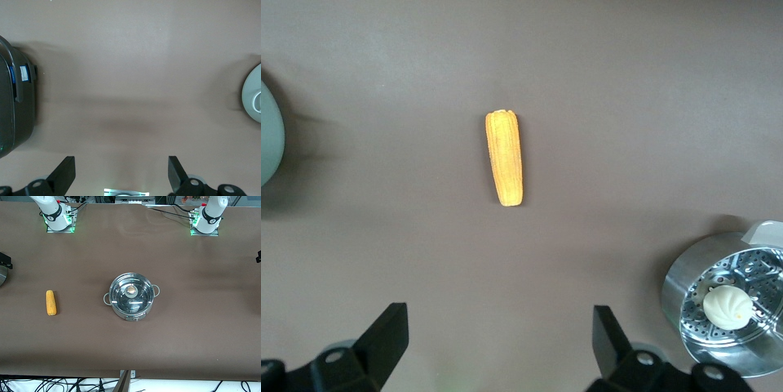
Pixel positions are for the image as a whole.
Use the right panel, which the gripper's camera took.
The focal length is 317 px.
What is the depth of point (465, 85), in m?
0.51
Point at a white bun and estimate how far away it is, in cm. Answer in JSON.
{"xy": [727, 306], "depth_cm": 54.2}
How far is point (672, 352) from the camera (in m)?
0.62
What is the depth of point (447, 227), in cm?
57.0
